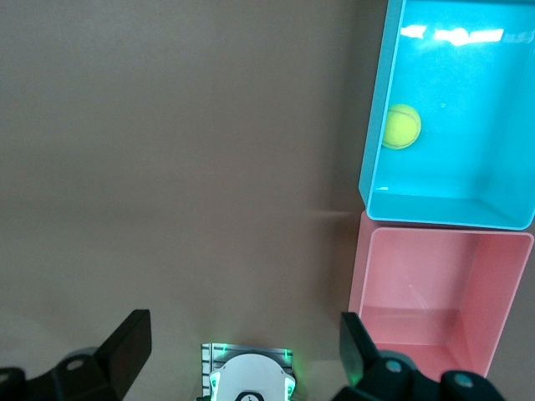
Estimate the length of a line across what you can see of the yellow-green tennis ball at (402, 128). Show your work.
Actual size ≈ 6.6 cm
Endpoints: (399, 149), (406, 105)
Size in the image = √((406 - 399)² + (149 - 105)²) = 45 px
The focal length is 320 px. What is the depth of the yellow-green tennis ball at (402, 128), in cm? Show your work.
Depth = focal length · actual size / size in the image = 320 · 6.6 / 45 = 46.9 cm
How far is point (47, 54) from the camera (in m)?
0.494
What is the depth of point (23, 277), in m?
0.632
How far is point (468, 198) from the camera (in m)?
0.552
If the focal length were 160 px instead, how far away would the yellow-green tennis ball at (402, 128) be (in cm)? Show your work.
Depth = focal length · actual size / size in the image = 160 · 6.6 / 45 = 23.5 cm
